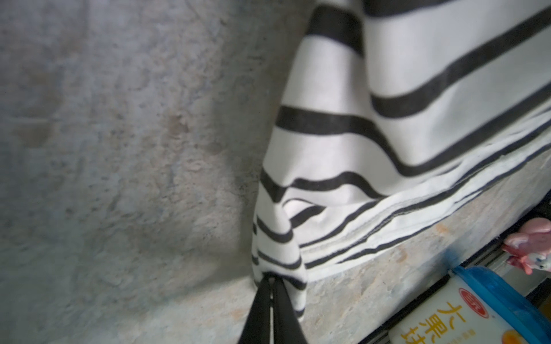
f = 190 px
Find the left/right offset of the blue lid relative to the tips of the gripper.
Right by 20.1 cm

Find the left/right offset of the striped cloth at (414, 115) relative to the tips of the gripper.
Right by 3.6 cm

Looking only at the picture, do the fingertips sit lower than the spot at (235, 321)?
No

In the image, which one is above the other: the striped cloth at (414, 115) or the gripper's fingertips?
The striped cloth at (414, 115)

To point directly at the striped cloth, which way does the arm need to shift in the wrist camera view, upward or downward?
Up

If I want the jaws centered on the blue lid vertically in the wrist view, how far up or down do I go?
Down by 7.6 cm

